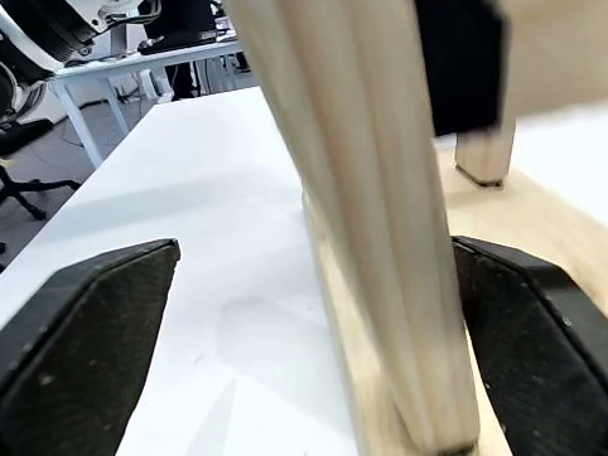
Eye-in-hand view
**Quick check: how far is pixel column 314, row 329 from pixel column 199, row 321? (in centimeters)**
6.8 centimeters.

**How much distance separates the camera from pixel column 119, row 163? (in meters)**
0.503 meters.

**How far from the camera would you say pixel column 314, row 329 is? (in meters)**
0.198 meters.

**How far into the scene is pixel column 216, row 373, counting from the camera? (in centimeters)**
18.6 centimeters.

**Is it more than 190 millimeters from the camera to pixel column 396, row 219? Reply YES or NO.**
NO.

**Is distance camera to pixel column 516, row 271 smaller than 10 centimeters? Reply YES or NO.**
YES.

